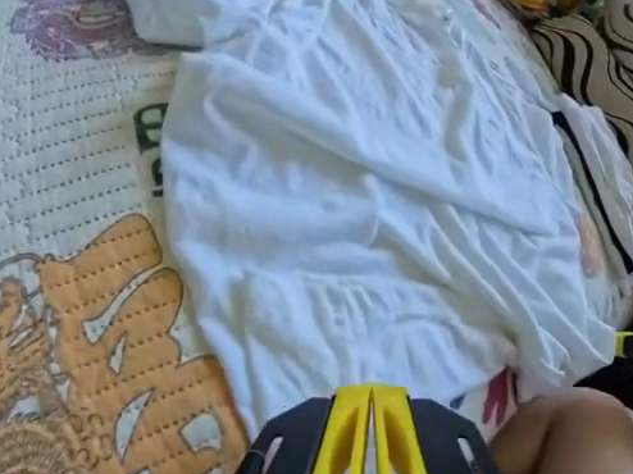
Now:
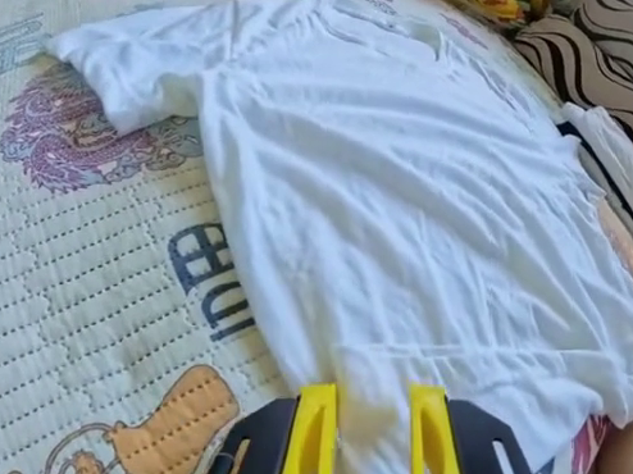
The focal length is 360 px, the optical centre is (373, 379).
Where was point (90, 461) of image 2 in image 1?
[16, 287]
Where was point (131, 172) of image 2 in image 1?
[118, 52]
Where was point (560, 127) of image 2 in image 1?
[552, 115]
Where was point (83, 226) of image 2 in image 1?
[65, 89]
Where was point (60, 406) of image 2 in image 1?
[2, 235]
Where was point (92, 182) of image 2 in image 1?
[83, 55]
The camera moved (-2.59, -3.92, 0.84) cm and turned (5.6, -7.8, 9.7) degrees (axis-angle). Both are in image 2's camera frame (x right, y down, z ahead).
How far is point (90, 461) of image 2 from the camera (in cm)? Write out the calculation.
Match in image 1: (16, 287)
Lens distortion: too large to triangulate
Depth by eye ≈ 12.4 cm
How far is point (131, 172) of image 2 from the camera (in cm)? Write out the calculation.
Match in image 1: (118, 52)
Lens distortion: too large to triangulate
Depth by eye ≈ 15.7 cm
